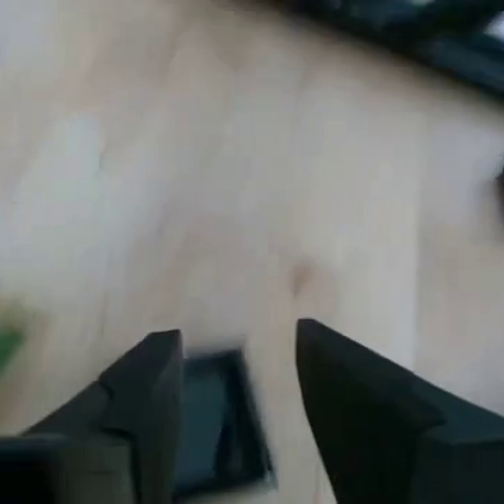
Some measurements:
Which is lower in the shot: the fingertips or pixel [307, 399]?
pixel [307, 399]

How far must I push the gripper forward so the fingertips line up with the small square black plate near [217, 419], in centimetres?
7.3 cm

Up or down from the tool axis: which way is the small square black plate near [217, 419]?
down

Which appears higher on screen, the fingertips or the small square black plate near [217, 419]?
the fingertips

